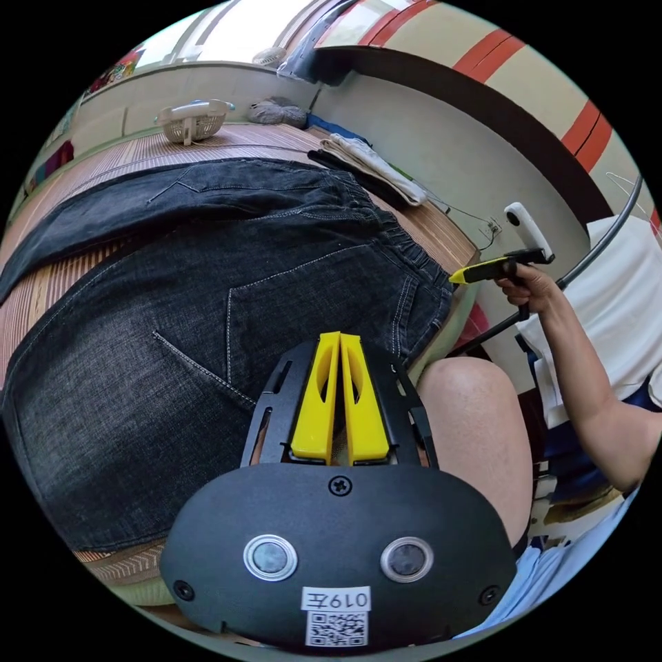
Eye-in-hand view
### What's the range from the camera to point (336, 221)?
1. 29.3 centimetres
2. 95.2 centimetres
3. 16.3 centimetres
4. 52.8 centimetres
1.

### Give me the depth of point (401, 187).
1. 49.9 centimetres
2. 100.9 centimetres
1.

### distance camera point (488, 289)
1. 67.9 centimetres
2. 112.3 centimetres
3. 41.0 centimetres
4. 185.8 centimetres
2.

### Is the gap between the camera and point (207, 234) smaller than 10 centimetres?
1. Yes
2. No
2.

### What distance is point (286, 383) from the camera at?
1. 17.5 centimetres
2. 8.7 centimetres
2.

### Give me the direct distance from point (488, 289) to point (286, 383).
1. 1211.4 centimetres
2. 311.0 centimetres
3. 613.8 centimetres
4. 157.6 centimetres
4.

